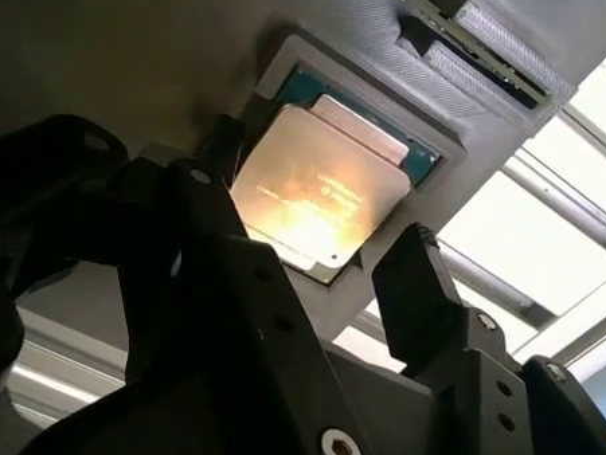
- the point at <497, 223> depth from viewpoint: 18 centimetres
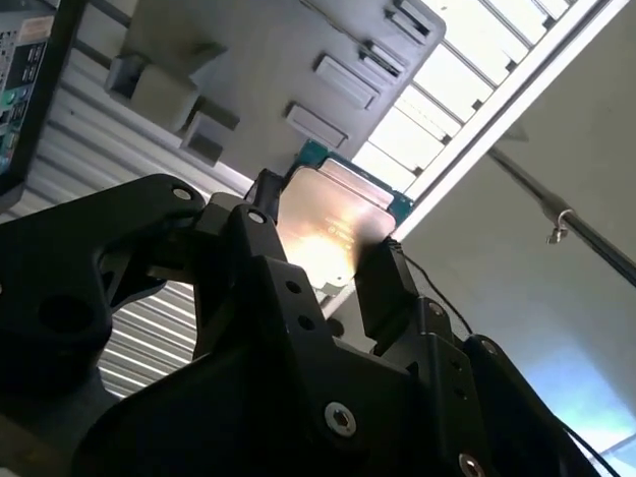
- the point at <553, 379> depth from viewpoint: 182 centimetres
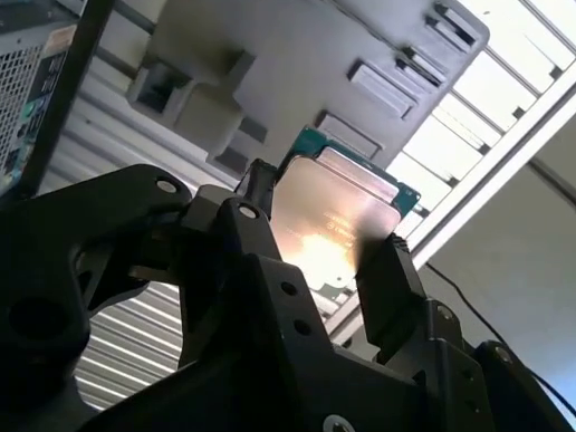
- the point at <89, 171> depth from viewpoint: 41 centimetres
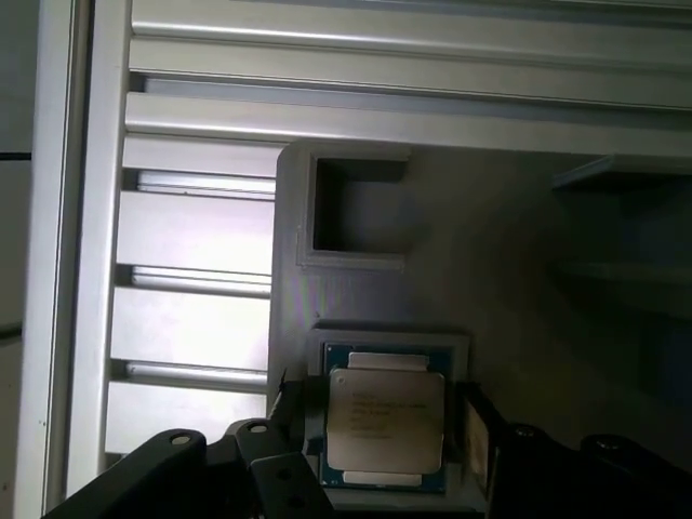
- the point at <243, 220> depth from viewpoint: 17 centimetres
